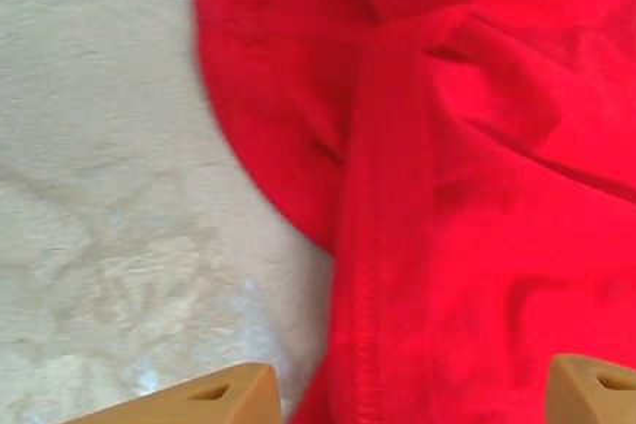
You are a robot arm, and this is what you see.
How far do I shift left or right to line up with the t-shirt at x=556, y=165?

right: 4.6cm

